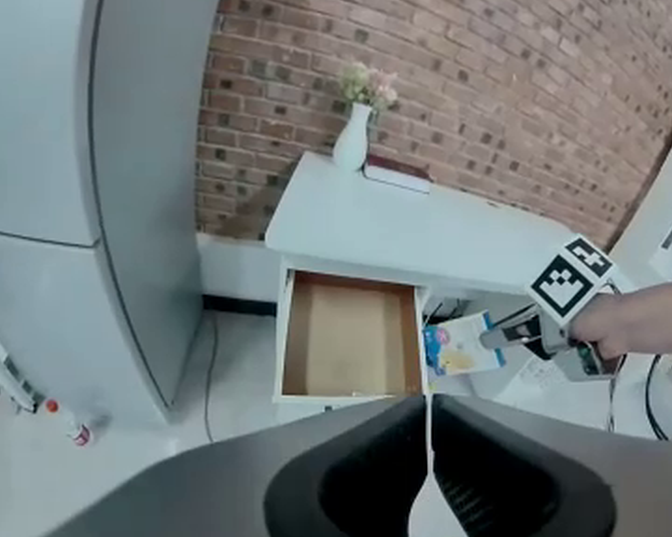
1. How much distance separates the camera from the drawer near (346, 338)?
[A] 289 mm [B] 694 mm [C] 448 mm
[B]
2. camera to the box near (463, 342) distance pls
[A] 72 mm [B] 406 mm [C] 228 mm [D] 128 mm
[B]
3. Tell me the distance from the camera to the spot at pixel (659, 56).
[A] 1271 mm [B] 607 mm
[B]
